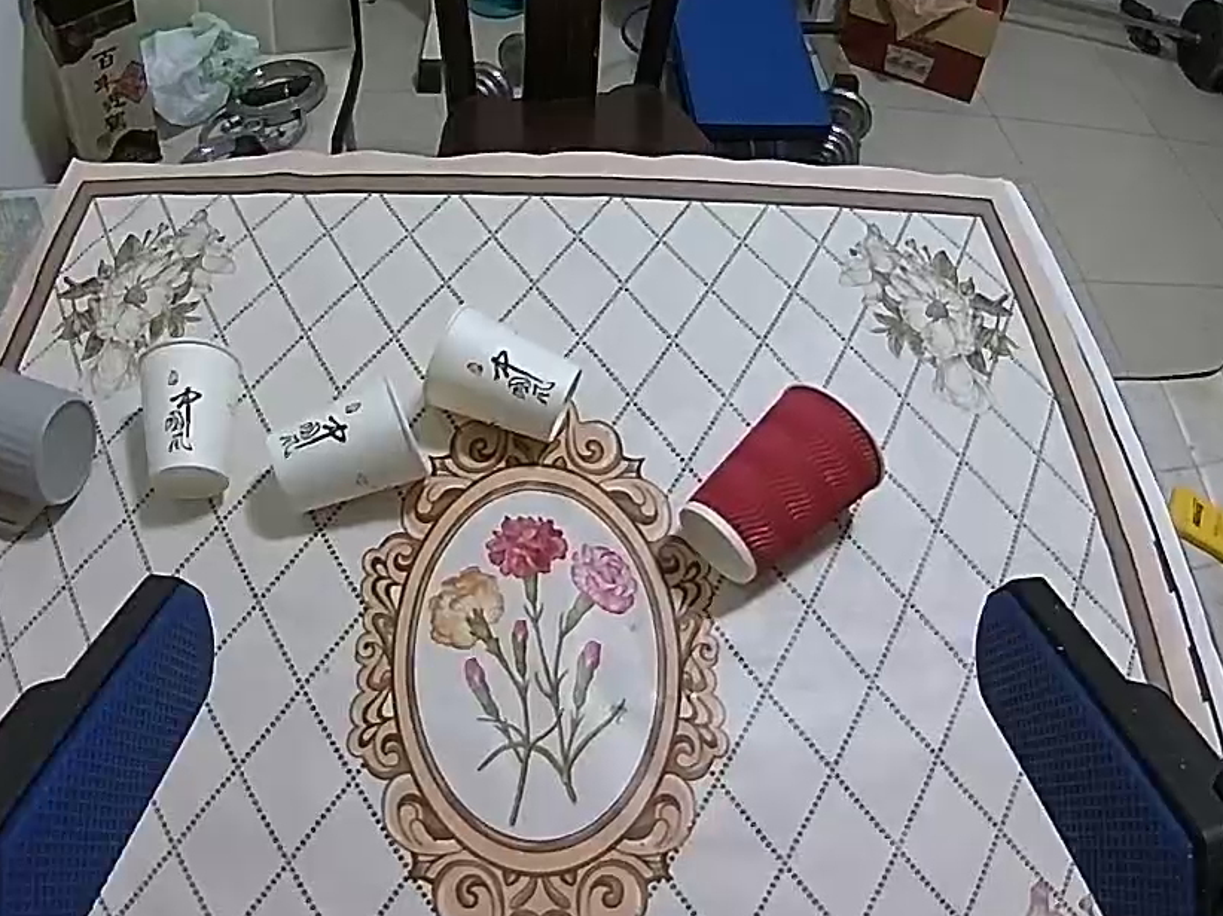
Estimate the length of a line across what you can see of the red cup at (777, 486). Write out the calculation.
Physical size ≈ 7.4 cm
Opposite edges: (736, 445), (822, 531)
Apparent size = √((822 − 736)² + (531 − 445)²) = 122 px
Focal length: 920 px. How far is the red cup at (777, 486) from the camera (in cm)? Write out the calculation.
Distance = focal length × physical size / apparent size = 920 × 7.4 / 122 = 55.8 cm
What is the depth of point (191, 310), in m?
0.664
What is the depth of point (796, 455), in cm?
52.8
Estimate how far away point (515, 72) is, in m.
1.717
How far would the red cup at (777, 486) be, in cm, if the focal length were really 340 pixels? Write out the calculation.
Distance = focal length × physical size / apparent size = 340 × 7.4 / 122 = 20.6 cm
